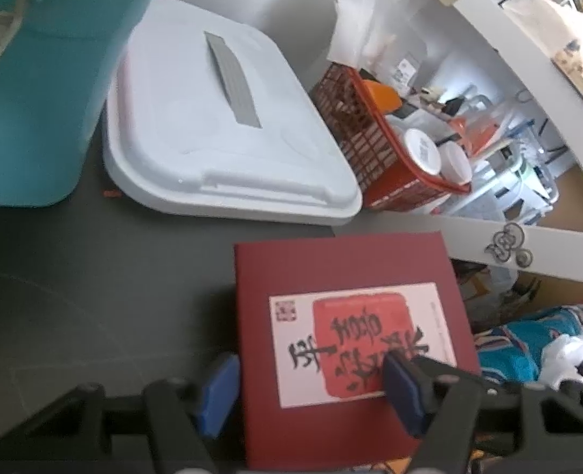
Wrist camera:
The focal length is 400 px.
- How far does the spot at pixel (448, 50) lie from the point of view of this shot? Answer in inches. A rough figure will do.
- About 24 inches
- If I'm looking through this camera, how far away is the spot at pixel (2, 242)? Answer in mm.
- About 162 millimeters
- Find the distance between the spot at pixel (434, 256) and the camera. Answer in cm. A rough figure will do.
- About 19 centimeters
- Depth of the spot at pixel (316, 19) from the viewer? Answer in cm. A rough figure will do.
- About 50 centimeters
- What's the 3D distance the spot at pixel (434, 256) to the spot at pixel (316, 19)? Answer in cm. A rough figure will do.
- About 44 centimeters
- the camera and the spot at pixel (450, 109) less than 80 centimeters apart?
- Yes
